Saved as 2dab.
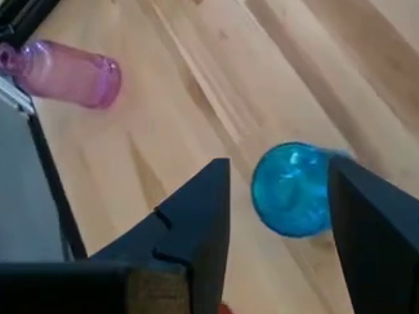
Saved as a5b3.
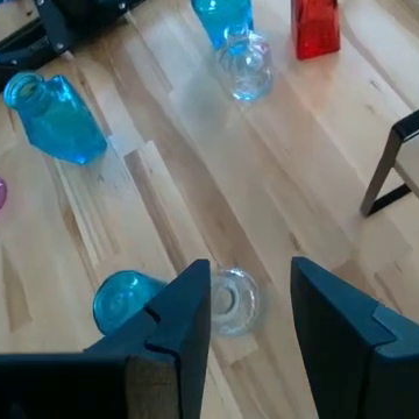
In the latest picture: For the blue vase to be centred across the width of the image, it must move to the right.
